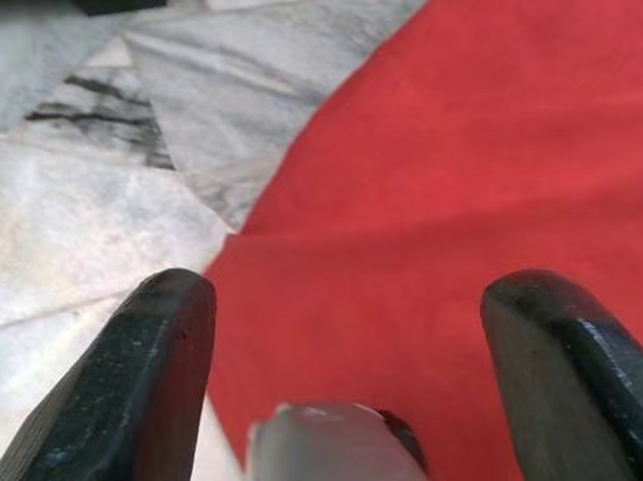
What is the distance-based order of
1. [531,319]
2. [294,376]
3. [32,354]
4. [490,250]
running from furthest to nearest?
[32,354] > [294,376] > [490,250] > [531,319]

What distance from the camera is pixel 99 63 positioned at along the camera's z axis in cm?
75.1

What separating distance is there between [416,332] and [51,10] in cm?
74.7

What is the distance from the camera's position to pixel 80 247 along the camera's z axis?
60.3cm

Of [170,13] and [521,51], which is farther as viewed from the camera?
[170,13]

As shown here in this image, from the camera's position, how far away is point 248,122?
2.398ft

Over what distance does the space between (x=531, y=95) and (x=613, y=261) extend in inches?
3.85

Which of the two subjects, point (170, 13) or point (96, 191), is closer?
point (96, 191)

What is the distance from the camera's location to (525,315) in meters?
0.084

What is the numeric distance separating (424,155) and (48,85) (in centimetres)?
58.1

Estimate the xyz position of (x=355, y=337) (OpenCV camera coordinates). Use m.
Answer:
(0.022, 0.065, 0.366)

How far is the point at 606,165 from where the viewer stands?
273 mm

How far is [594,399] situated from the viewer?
64 millimetres

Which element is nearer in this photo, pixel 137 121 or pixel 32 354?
pixel 32 354

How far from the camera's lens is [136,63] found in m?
0.760

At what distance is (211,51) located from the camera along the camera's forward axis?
791mm

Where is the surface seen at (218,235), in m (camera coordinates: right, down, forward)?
(-0.118, -0.005, 0.635)

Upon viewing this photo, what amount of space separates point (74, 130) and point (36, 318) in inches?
9.91

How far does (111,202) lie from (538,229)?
0.498m

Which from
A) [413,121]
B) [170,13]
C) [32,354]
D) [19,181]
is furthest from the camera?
[170,13]

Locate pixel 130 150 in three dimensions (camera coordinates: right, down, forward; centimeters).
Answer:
(-23.5, -11.0, 68.1)

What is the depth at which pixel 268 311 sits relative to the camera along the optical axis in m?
0.434

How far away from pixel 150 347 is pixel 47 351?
0.542m
